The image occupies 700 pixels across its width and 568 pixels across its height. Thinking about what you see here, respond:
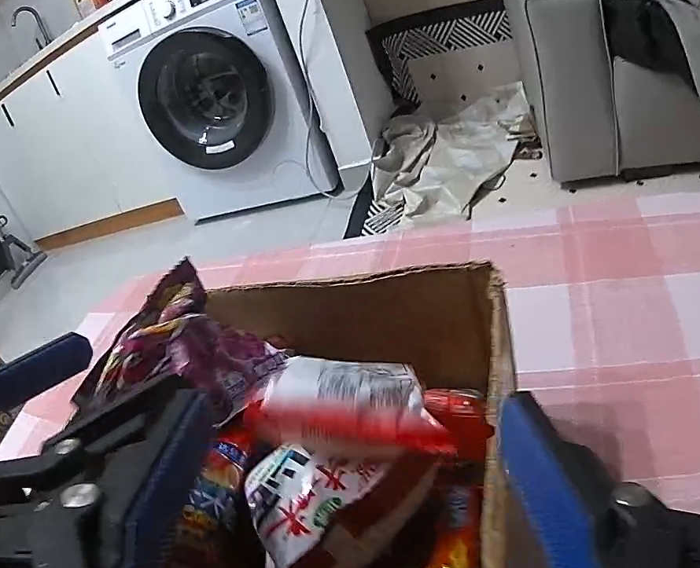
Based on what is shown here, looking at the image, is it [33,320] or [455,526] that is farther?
[33,320]

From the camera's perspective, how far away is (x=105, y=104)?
5.768 ft

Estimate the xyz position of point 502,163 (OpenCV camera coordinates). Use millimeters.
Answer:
(514, -406, 1544)

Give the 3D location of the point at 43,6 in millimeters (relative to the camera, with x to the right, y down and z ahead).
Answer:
(-1661, -1489, 1894)

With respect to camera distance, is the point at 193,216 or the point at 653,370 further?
the point at 193,216

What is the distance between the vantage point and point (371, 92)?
5.741 feet

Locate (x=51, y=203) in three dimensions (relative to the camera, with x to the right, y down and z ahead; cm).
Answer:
(-160.9, -42.6, 222.1)

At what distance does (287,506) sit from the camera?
0.162 m

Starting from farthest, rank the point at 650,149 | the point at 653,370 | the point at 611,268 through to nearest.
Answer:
1. the point at 650,149
2. the point at 611,268
3. the point at 653,370

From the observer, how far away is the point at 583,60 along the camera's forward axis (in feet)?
3.441

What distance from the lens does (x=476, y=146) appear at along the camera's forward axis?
5.480 ft

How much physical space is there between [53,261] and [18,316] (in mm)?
463

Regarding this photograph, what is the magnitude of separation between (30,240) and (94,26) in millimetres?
1483

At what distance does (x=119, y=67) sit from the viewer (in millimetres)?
1542

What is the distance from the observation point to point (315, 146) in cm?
167.2

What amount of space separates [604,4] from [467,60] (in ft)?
2.961

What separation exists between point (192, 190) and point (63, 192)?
2.853 feet

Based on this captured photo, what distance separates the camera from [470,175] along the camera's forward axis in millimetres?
1549

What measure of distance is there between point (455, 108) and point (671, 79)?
1079 millimetres

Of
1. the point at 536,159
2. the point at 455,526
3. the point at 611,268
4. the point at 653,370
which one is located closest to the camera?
the point at 455,526

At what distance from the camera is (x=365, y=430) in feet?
0.546

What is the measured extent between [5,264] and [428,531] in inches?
116.82

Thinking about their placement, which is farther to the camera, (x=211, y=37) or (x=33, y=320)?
(x=33, y=320)
